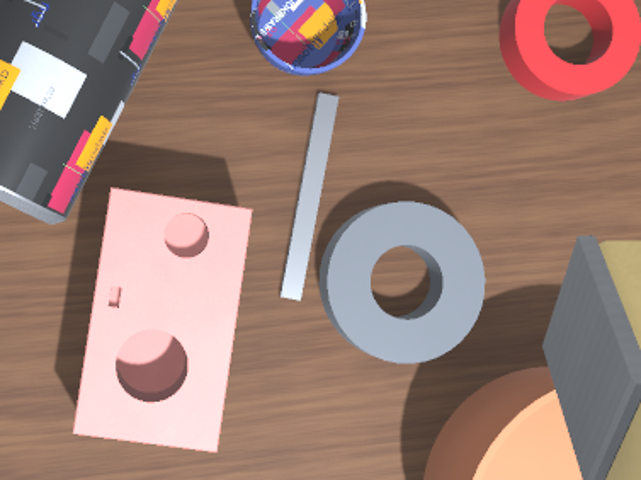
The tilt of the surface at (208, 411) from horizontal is 0 degrees.
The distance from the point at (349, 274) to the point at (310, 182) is 0.05 metres.
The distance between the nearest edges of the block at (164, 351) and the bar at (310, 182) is 0.02 metres.
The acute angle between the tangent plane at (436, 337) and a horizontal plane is 0 degrees.
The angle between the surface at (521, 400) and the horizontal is 89 degrees.
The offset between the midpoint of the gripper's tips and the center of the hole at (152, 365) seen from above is 0.04 metres.
